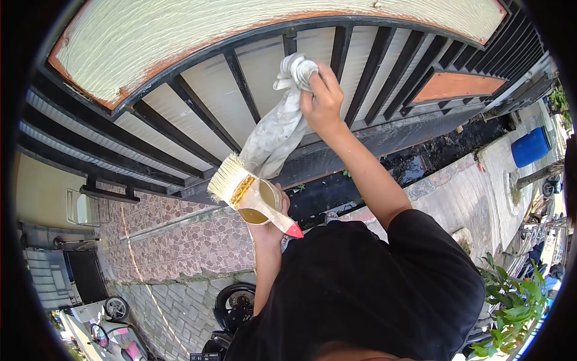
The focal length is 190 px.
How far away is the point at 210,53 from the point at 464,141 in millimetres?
3028

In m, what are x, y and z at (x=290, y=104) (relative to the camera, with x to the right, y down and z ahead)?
(-0.010, -0.142, 0.325)

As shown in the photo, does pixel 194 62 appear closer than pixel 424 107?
Yes

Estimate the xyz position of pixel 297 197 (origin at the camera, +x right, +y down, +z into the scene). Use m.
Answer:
(0.010, 0.168, 1.842)

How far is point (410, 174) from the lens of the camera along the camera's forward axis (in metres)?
1.798

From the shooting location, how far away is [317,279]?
0.277m

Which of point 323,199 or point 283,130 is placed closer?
point 283,130

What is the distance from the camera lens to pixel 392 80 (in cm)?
42.0

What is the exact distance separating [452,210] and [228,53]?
6.929ft

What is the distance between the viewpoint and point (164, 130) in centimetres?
31.9

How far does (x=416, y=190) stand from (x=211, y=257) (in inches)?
76.49

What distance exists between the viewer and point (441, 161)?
1.738 metres

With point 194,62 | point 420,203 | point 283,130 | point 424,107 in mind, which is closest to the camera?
point 194,62

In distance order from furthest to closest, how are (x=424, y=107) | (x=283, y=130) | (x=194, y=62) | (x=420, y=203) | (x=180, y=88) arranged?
(x=420, y=203)
(x=424, y=107)
(x=283, y=130)
(x=180, y=88)
(x=194, y=62)

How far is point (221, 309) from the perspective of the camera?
3.499ft

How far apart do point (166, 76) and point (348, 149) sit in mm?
349

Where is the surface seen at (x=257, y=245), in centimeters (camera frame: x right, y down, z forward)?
(-8.9, 14.9, 40.7)

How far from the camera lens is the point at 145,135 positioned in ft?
1.134

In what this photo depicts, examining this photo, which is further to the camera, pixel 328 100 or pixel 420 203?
pixel 420 203

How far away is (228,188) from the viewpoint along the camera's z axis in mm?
307

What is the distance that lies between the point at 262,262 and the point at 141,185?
524 mm

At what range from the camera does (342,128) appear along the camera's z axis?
346 mm

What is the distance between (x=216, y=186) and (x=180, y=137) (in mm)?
205
